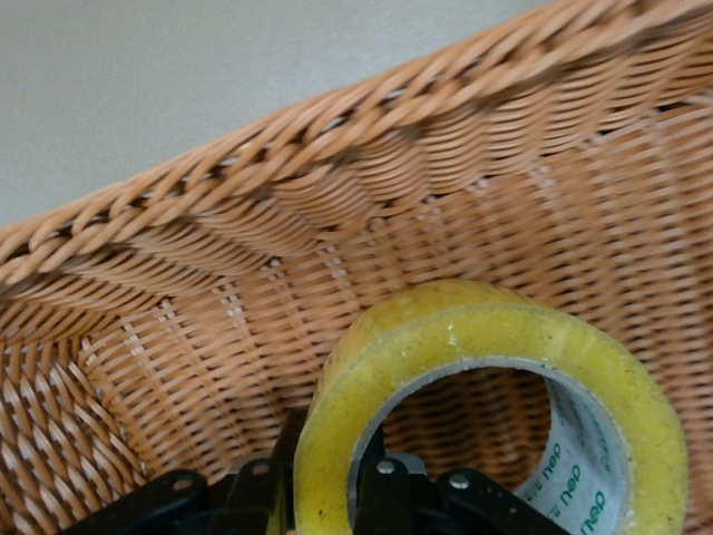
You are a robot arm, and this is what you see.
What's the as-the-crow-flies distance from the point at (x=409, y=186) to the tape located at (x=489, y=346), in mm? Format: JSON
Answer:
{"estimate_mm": 63}
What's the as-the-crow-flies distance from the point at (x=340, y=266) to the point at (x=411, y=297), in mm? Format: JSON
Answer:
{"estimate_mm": 37}
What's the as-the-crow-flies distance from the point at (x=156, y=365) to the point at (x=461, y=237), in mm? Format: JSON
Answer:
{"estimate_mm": 135}
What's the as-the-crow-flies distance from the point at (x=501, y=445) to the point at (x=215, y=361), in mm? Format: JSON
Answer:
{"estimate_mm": 126}
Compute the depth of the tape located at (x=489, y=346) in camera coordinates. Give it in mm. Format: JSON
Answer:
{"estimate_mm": 109}
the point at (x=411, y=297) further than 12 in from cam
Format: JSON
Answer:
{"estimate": false}
